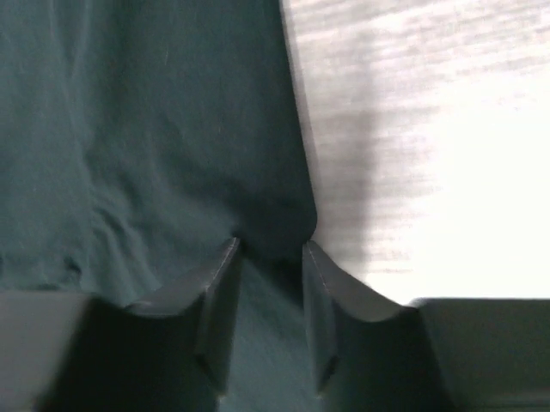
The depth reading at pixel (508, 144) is one hundred seventeen millimetres.
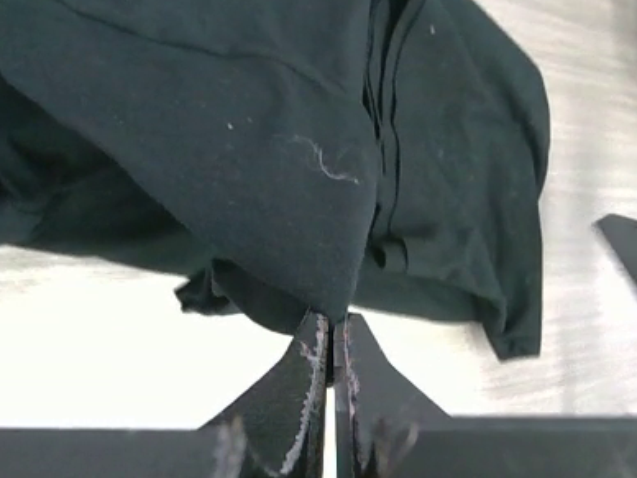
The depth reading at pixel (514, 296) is four hundred fifty-two millimetres.
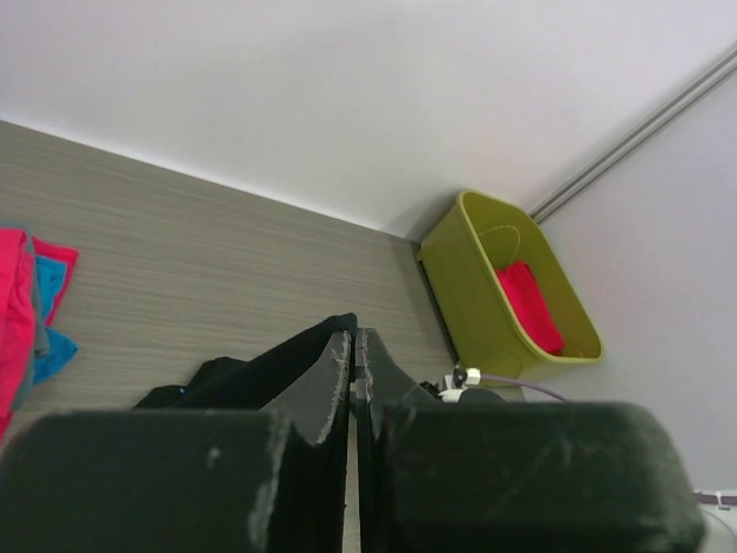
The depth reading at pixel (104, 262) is five hundred eighty-seven millimetres.
